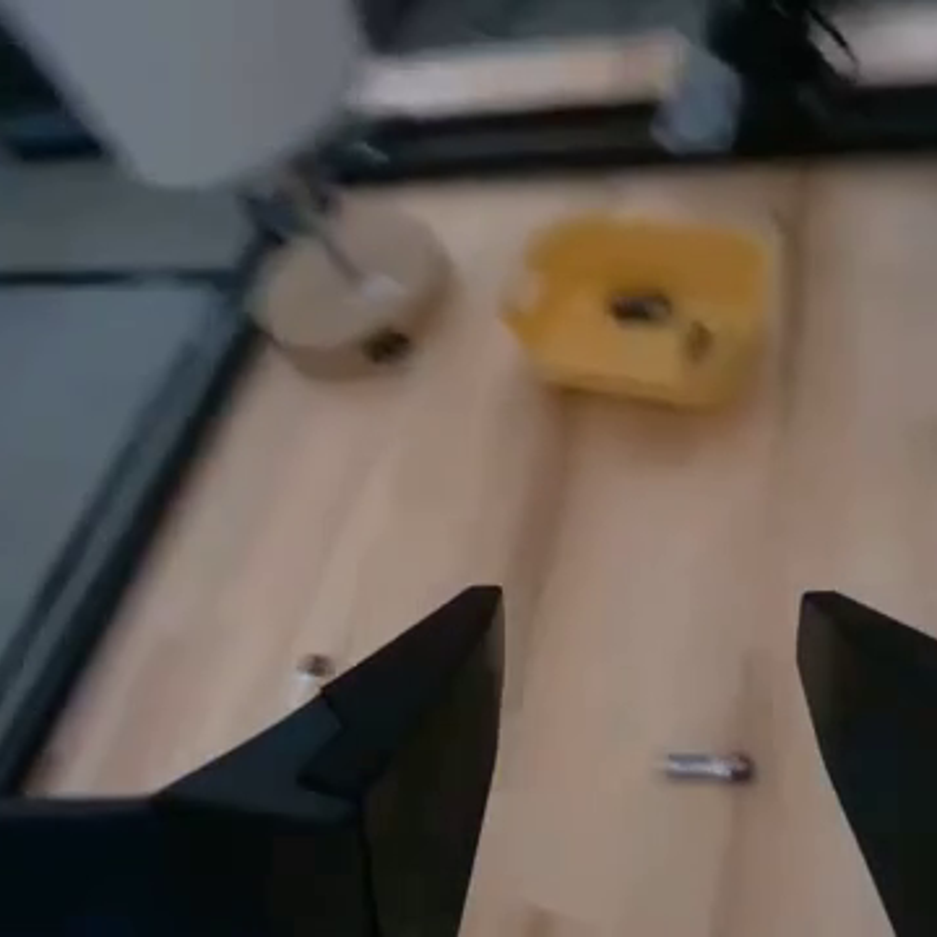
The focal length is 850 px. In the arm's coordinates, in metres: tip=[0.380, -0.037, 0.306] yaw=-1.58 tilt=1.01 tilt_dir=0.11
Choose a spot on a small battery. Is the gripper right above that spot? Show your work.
Small battery: at (709, 766)
Where the gripper would land: below the picture
Offset right in the picture ≈ -0.003 m
Offset up in the picture ≈ 0.080 m
Picture right, in the arm's axes = (cos(yaw), sin(yaw)) = (cos(-1.58), sin(-1.58)) = (-0.009, -1.000)
Picture up, in the arm's axes = (-sin(yaw), cos(yaw)) = (1.000, -0.009)
Move = offset right · picture right + offset up · picture up = -0.003 · (-0.009, -1.000) + 0.080 · (1.000, -0.009) = (0.080, 0.002) m
New position = tip + move = (0.380, -0.037) + (0.080, 0.002) = (0.460, -0.035) m
Distance to move = √(0.080² + 0.002²) = 0.080 m
Lined up (within 0.02 m)? 0.080 ≥ 0.02, so no
